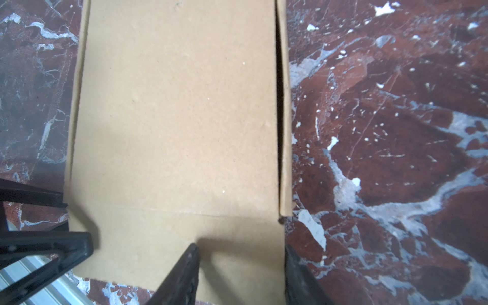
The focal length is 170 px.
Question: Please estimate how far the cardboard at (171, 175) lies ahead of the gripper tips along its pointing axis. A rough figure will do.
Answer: Still 2 centimeters.

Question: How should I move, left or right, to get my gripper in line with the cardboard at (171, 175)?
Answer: Confirmed: left.

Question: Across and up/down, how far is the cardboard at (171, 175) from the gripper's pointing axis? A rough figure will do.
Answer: The gripper should go 4 centimeters left and 3 centimeters up.

